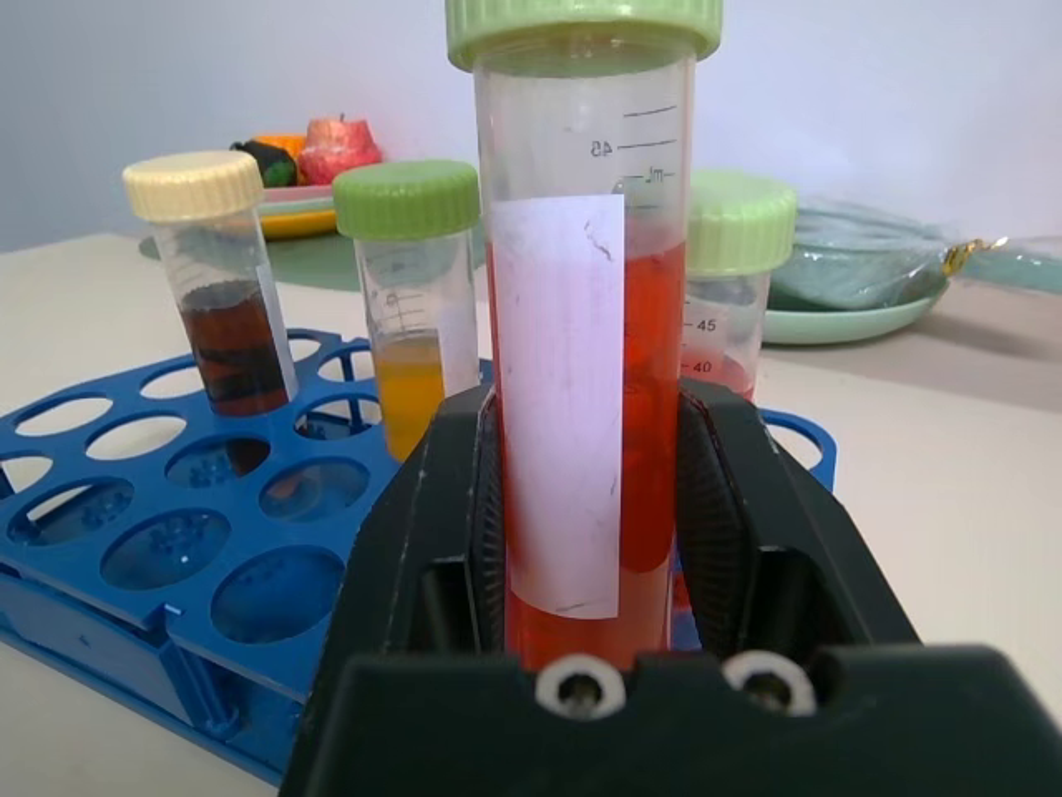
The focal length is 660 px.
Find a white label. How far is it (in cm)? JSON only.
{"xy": [558, 248], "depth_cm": 7.7}
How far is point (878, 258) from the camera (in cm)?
33.6
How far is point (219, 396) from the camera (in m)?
0.194
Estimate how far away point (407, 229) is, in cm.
14.3
